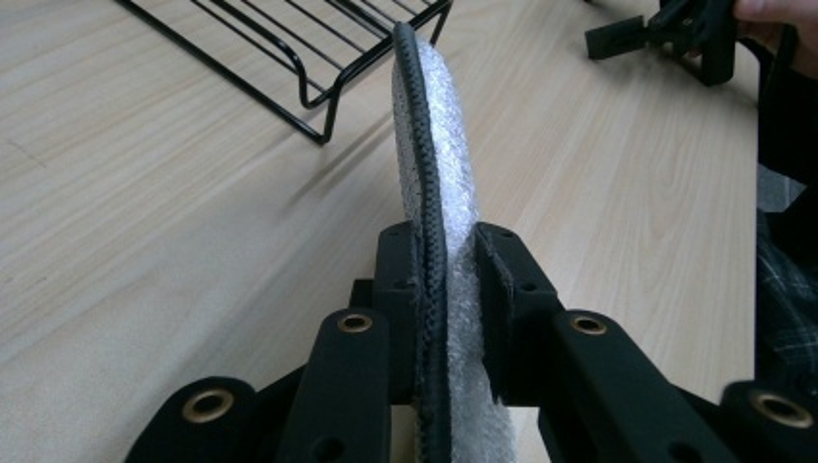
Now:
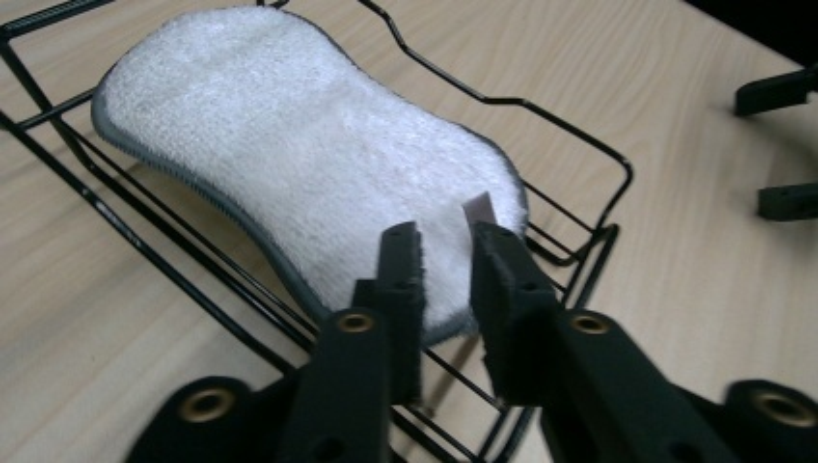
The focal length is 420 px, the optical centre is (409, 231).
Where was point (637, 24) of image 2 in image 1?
out of view
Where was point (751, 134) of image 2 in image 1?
[595, 14]
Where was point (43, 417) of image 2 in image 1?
out of view
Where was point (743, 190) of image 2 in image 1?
[580, 41]
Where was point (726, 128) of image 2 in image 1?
[575, 6]
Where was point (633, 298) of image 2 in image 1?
[480, 85]
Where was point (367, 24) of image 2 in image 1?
out of view
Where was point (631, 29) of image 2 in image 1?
out of view
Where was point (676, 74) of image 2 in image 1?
out of view
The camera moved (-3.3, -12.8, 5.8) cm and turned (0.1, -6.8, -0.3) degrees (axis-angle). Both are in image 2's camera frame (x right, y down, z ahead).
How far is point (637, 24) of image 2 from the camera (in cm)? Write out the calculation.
Match in image 1: out of view, so can't triangulate
Estimated depth ≈ 34.9 cm
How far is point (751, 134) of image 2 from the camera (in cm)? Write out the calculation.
Match in image 1: (595, 14)
Lens distortion: small
Corrected for the turn = (595, 14) rotated by (-0.1, 6.8, 0.3) degrees = (659, 2)
Parallax in y = 2 - 134 = -132 px
Pixels from centre = 2 - 231 = -229 px
Depth = (focal length × move down - pixels from centre × move ahead) / parallax = (420 × (-12.8) - (-229) × 5.8) / (-132) = (-5376 - (-1328.2)) / (-132) = -4047.8 / (-132) = 30.7 cm
